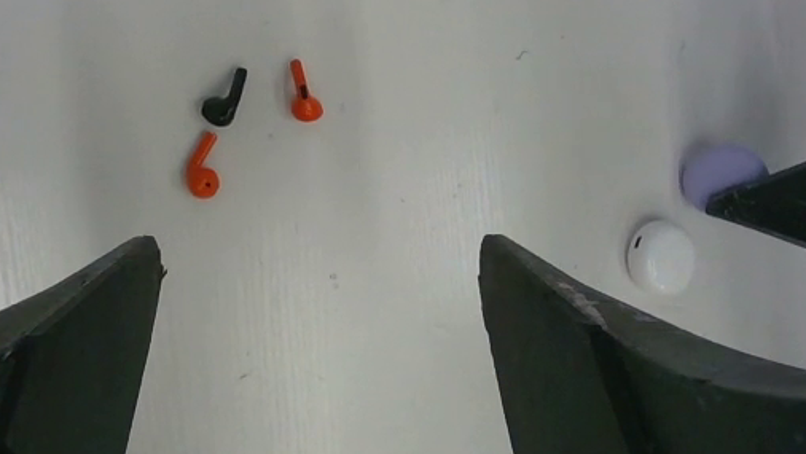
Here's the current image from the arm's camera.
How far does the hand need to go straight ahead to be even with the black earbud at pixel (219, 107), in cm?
13.5cm
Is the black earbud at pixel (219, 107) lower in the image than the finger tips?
no
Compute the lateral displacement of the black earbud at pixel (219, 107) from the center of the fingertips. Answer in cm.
left by 4.8cm
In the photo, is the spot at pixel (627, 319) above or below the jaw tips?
below
